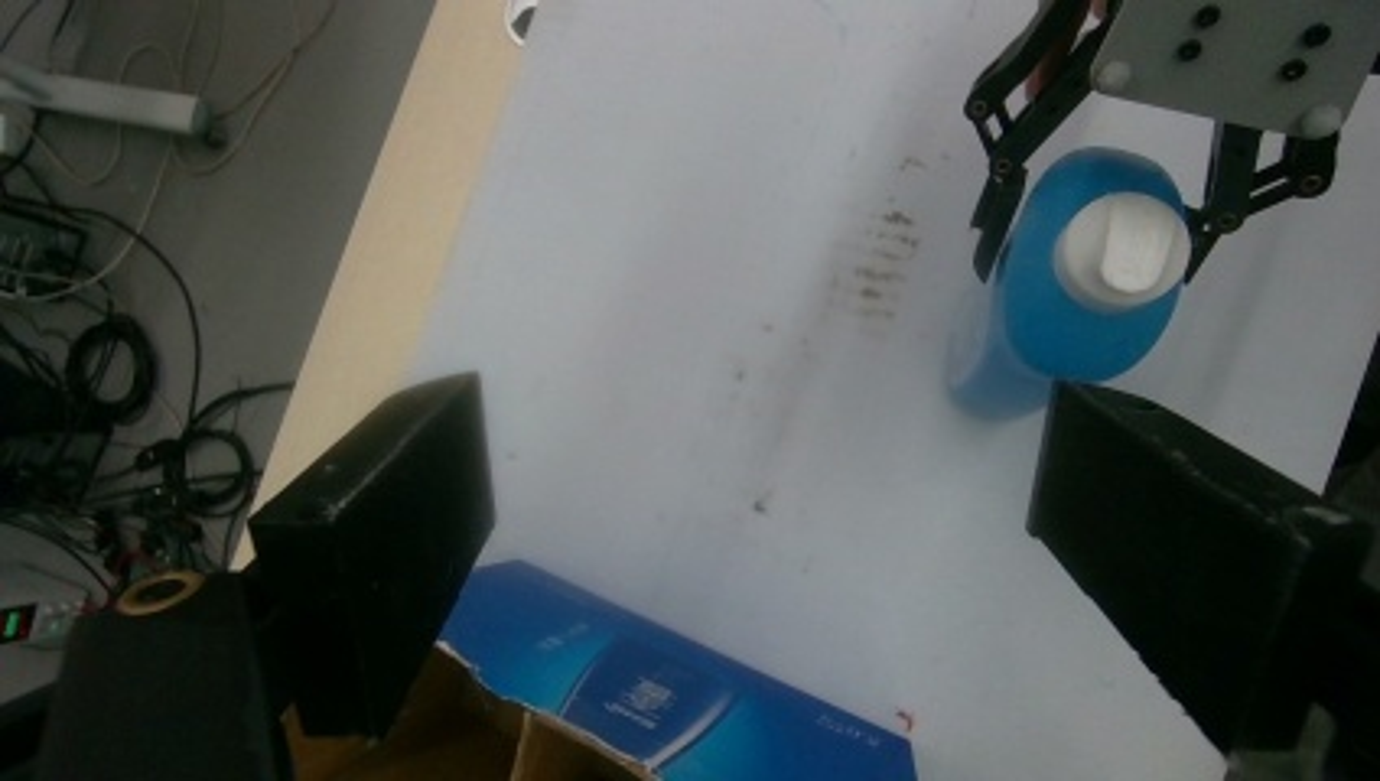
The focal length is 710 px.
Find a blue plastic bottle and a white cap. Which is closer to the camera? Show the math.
Blue plastic bottle: at (1065, 320), depth ≈ 22.3 cm
White cap: at (1124, 239), depth ≈ 19.6 cm
Compare the depths: 19.6 < 22.3
Closer: white cap
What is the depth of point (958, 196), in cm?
39.4
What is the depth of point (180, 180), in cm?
138.7
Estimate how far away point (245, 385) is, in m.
1.31
